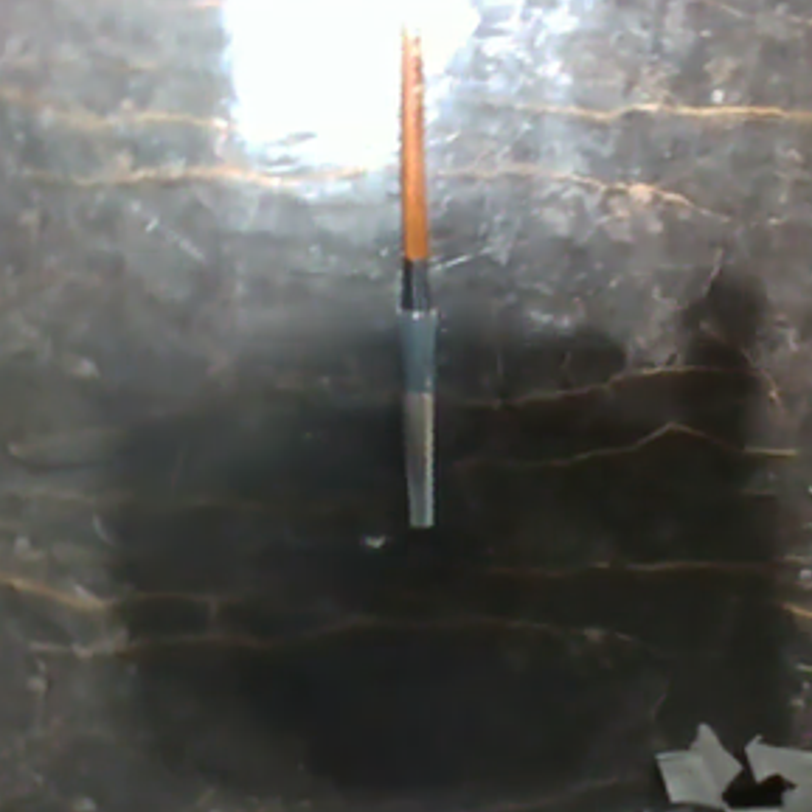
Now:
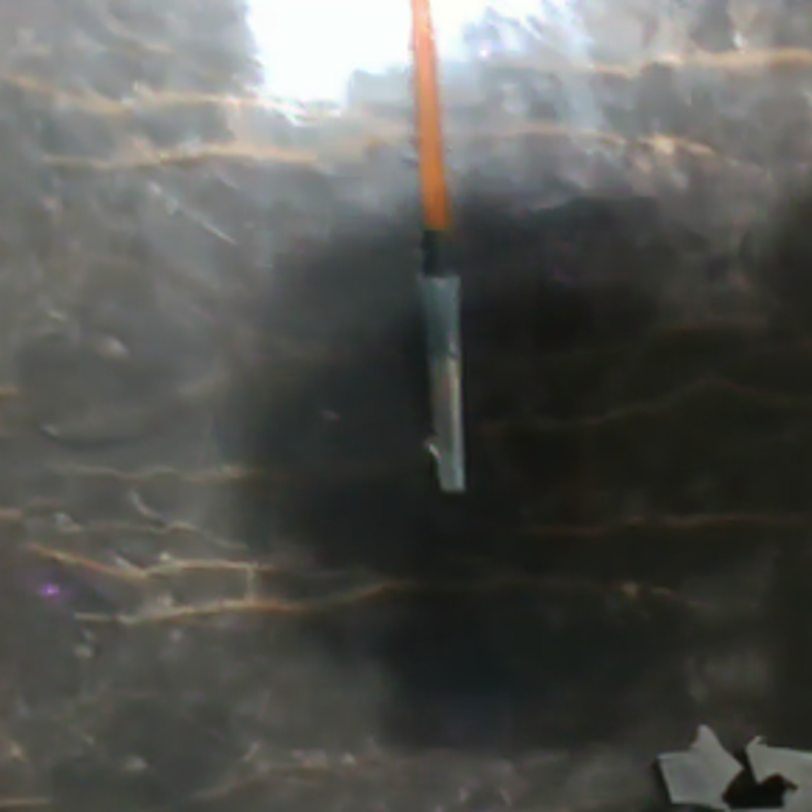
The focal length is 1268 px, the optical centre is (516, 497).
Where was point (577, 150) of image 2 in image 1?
[555, 192]
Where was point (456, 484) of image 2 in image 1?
[425, 521]
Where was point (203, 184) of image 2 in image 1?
[184, 206]
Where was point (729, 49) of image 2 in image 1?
[706, 102]
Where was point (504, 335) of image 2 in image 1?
[478, 373]
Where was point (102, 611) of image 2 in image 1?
[58, 641]
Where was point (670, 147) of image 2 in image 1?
[646, 195]
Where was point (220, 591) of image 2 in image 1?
[181, 624]
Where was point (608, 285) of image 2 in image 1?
[582, 328]
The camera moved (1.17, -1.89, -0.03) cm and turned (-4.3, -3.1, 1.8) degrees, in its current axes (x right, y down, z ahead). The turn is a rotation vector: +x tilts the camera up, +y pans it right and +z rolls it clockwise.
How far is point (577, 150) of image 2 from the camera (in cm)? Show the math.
Match in image 1: (555, 192)
Lens distortion: small
Without the rotation = (555, 192) rotated by (4.3, 3.1, -1.8) degrees = (614, 86)
Disparity in y = 86 - 150 = -64 px
Pixels from centre = 86 - 497 = -411 px
Depth = (focal length * move down - pixels from centre * move ahead) / disparity = (1268 * (-1.89) - (-411) * (-0.03)) / (-64) = (-2396.52 - 12.33) / (-64) = -2408.85 / (-64) = 37.6 cm
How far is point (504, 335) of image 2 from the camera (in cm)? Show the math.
Match in image 1: (478, 373)
Lens distortion: small
Without the rotation = (478, 373) rotated by (4.3, 3.1, -1.8) degrees = (541, 276)
Disparity in y = 276 - 335 = -59 px
Pixels from centre = 276 - 497 = -221 px
Depth = (focal length * move down - pixels from centre * move ahead) / disparity = (1268 * (-1.89) - (-221) * (-0.03)) / (-59) = (-2396.52 - 6.63) / (-59) = -2403.15 / (-59) = 40.7 cm
